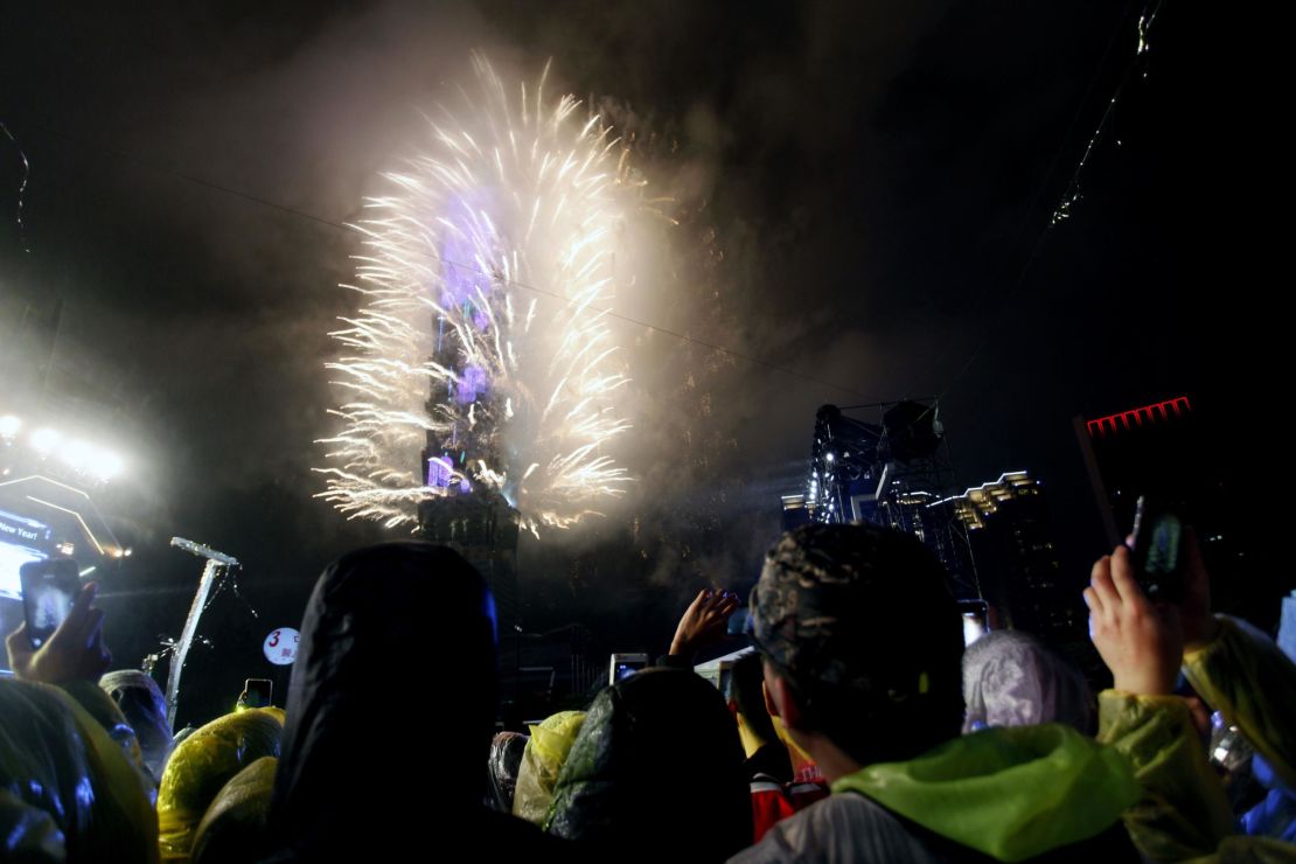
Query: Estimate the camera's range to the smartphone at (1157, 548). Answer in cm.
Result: Close to 84.2 cm.
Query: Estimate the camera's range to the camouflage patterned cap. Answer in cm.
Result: Close to 73.7 cm.
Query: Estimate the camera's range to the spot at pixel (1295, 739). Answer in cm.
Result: Close to 82.4 cm.
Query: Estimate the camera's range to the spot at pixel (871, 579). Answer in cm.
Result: Close to 74.2 cm.
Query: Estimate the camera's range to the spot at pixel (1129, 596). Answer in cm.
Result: Close to 82.5 cm.
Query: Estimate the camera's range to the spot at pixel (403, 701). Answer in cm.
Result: Close to 72.1 cm.
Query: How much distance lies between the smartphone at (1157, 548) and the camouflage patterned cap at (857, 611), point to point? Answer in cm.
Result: Looks like 42.6 cm.
